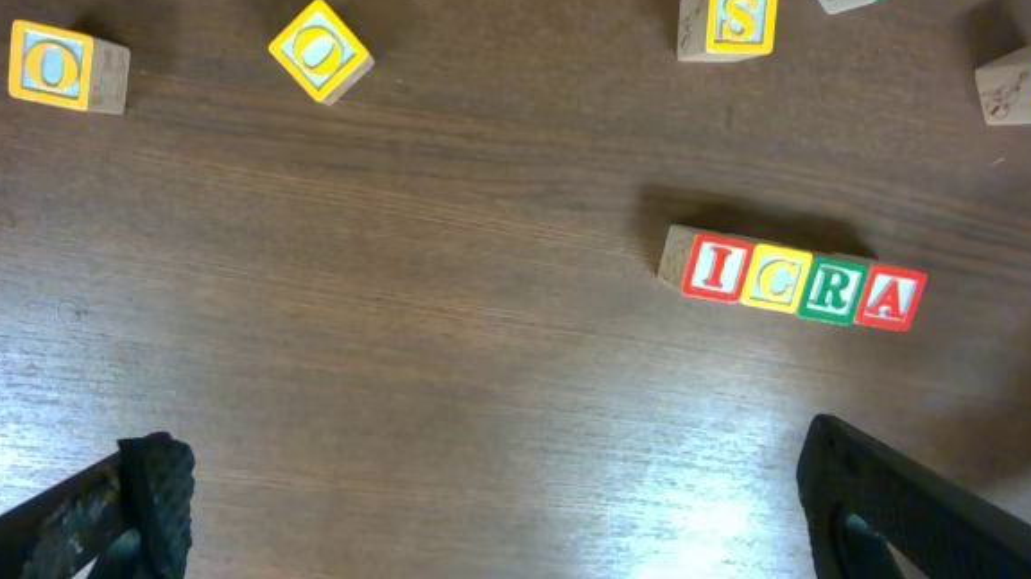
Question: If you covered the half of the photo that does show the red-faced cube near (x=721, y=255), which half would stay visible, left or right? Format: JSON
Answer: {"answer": "left"}

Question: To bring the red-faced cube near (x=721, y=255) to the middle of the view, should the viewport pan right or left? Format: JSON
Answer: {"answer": "right"}

